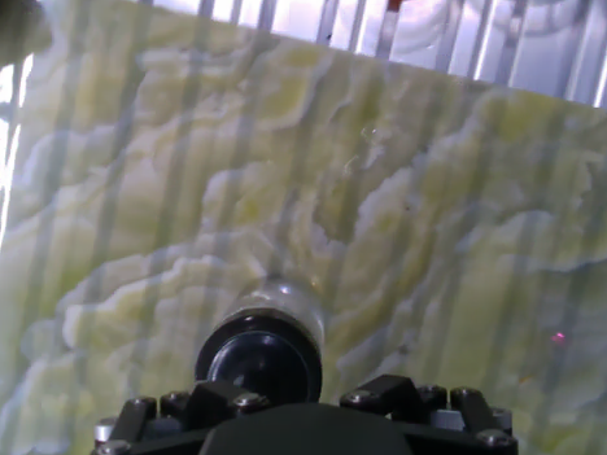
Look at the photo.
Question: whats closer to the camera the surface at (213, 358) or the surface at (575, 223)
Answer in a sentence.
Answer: Out of the surface at (213, 358) and the surface at (575, 223), closest to the camera is the surface at (213, 358).

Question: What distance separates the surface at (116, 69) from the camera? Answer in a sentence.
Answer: As far as I can tell, the surface at (116, 69) is 0.39 m from the camera.

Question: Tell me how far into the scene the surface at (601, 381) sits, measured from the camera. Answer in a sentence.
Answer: The depth of the surface at (601, 381) is 0.40 m.

